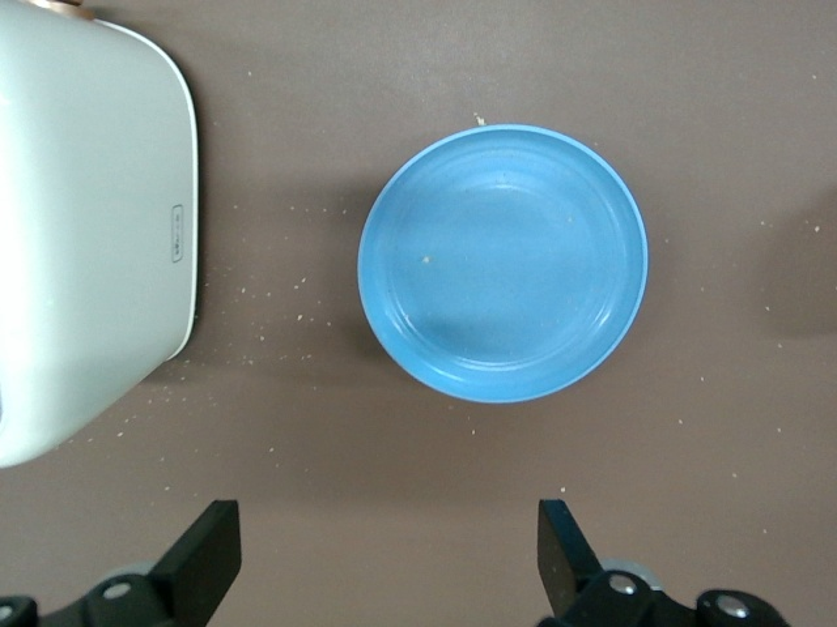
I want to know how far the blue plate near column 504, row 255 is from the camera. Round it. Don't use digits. Thirty-six centimetres.
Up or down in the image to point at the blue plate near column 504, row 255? Up.
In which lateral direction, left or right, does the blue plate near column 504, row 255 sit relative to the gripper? Right.
